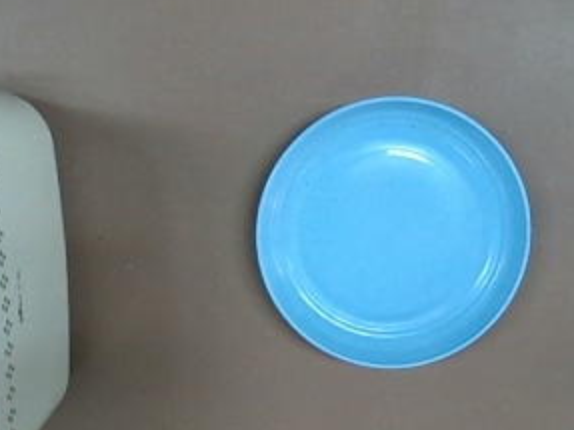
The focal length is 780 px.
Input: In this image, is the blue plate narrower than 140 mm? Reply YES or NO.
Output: NO
